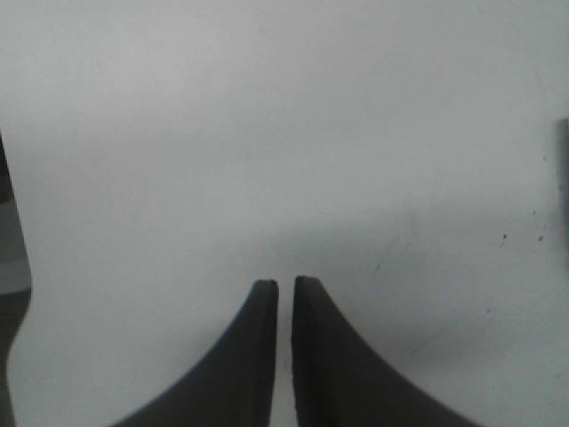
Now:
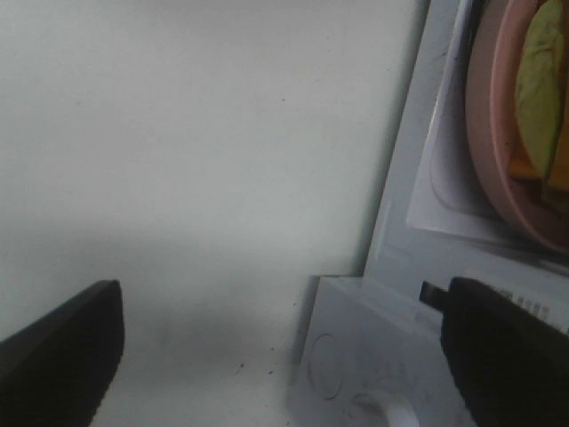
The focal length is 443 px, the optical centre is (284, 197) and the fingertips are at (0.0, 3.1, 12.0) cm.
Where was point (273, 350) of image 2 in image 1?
[536, 214]
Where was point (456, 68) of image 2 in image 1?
out of view
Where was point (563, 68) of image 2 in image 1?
out of view
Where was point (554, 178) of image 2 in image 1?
out of view
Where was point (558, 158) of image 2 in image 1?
out of view
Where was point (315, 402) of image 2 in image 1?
out of view
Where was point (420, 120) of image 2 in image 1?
out of view
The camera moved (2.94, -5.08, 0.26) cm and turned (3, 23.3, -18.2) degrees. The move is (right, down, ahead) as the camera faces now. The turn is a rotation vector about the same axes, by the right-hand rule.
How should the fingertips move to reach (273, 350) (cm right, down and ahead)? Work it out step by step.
In image 1: (536, 214)
Lens distortion: small
Without the rotation = (536, 214) rotated by (-3, -23.3, 18.2) degrees = (318, 276)
Parallax in y = 276 - 350 = -74 px
Pixels from centre = 276 - 197 = 79 px
Depth = (focal length * move down - pixels from centre * move ahead) / parallax = (443 * (-5.08) - 79 * 0.26) / (-74) = (-2250.44 - 20.54) / (-74) = -2270.98 / (-74) = 30.7 cm
Right of the camera = (x - centre x) * depth / focal length = (273 - 284) * 30.7 / 443 = -0.8 cm
Down from the camera = (y - centre y) * depth / focal length = (350 - 197) * 30.7 / 443 = 10.6 cm
From the fingertips = (right, down, depth) - fingertips = (-0.8, 10.6, 30.7) - (0.0, 3.1, 12.0) = (-0.8, 7.5, 18.7) cm
Between the fingers? no
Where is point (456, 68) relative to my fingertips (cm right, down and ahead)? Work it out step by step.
In image 1: out of view, so can't triangulate
Estimated depth ~ 26.4 cm
Right of the camera ~ 10.1 cm
Down from the camera ~ -7.6 cm
From the fingertips = (right, down, depth) - fingertips = (10.1, -7.6, 26.4) - (0.0, 3.1, 12.0) = (10.1, -10.7, 14.4) cm
Between the fingers? no
